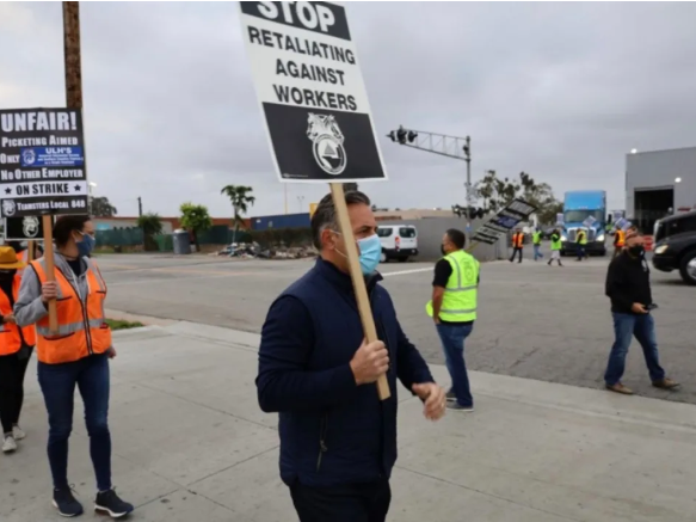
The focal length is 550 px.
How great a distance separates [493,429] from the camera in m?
4.78

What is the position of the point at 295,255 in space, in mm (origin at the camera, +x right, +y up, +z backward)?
(-3505, 397, -36524)

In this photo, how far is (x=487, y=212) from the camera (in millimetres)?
35192

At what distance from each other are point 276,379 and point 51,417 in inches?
85.0

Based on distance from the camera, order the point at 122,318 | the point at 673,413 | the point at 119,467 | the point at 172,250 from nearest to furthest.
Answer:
the point at 119,467
the point at 673,413
the point at 122,318
the point at 172,250

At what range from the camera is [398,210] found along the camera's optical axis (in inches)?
3035

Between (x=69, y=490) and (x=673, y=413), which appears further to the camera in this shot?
(x=673, y=413)

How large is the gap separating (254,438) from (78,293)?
199cm

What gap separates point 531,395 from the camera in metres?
5.71

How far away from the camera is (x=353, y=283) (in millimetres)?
1953

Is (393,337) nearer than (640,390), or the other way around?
(393,337)

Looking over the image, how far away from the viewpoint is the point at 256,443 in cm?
456

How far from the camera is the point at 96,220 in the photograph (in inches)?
2545

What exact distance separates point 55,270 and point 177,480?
1.70 meters

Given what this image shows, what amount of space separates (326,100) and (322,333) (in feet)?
3.13

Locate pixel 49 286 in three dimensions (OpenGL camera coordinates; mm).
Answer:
(-1796, -151, -3303)

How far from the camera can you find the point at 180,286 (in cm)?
1841

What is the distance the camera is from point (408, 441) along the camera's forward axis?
4.53 m

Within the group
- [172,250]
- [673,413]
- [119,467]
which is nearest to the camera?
[119,467]

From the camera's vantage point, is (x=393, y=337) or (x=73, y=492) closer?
(x=393, y=337)

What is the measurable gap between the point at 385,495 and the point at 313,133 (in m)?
1.46

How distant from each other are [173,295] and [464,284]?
1223 cm

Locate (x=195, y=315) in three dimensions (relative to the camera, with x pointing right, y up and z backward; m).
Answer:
(-3.32, -1.19, -11.90)
